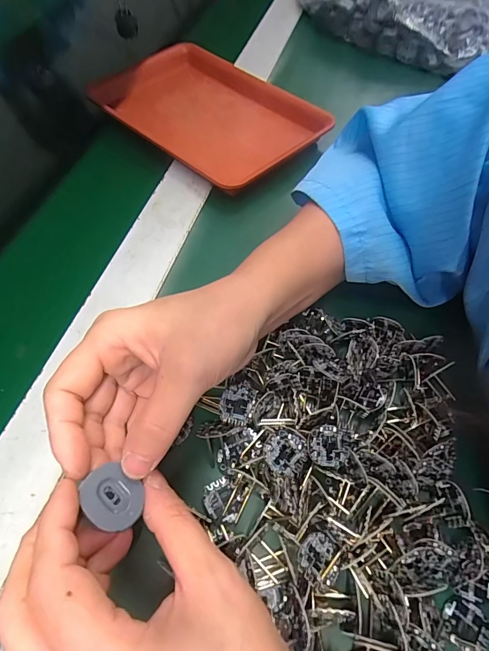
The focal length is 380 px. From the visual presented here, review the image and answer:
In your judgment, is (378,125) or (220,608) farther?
(378,125)

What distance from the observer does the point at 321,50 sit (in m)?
0.54

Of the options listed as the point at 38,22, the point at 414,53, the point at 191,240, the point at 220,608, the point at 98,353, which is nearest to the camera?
the point at 220,608

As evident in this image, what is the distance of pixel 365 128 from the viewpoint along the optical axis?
0.28 metres

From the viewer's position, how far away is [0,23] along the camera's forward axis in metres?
1.02

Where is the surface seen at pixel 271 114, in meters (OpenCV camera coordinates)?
(0.030, -0.235, 0.425)

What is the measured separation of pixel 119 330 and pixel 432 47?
1.795ft

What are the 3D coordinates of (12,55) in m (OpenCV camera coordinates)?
(-0.659, -0.766, 1.082)

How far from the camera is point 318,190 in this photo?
262mm

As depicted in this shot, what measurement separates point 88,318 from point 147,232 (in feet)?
0.30

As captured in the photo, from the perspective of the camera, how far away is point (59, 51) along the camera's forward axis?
3.607 ft

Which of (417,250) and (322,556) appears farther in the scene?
(417,250)

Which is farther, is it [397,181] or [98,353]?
[397,181]

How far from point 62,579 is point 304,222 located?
21.5 centimetres

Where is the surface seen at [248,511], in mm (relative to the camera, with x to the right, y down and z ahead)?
(2, 109, 223)

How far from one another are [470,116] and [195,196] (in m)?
0.22

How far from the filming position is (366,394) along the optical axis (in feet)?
0.83

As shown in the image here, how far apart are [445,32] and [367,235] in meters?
0.41

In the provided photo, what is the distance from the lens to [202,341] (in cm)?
17.5

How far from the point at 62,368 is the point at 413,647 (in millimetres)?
212

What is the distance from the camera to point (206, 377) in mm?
173

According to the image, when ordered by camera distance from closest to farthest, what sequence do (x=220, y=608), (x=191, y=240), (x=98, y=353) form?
(x=220, y=608) → (x=98, y=353) → (x=191, y=240)

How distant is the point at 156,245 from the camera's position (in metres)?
0.32
